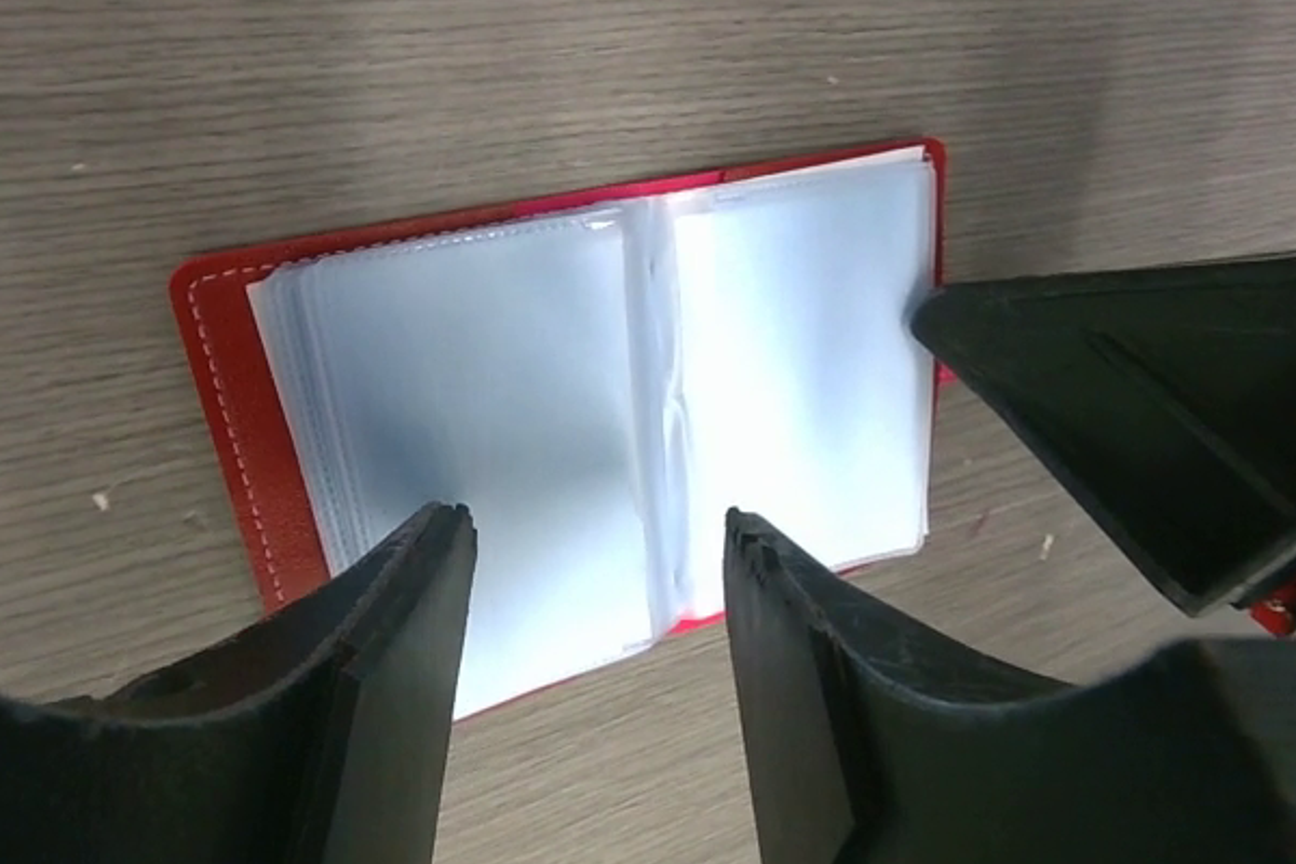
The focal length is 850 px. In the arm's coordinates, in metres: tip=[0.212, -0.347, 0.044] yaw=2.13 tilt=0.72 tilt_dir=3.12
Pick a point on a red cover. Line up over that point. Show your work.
Red cover: at (210, 301)
Where the gripper would land: (543, 490)
Gap right in the image: about -0.056 m
Gap up in the image: about 0.041 m
Image right, in the arm's axes = (cos(yaw), sin(yaw)) = (cos(2.13), sin(2.13)) = (-0.531, 0.848)
Image up, in the arm's axes = (-sin(yaw), cos(yaw)) = (-0.848, -0.531)
Move = gap right * image right + gap up * image up = -0.056 * (-0.531, 0.848) + 0.041 * (-0.848, -0.531) = (-0.005, -0.069) m
Goal = tip + move = (0.212, -0.347) + (-0.005, -0.069) = (0.207, -0.416) m
Distance to move = sqrt((-0.005)^2 + (-0.069)^2) = 0.069 m
Lined up before the move (within 0.02 m)? 0.069 >= 0.02, so no
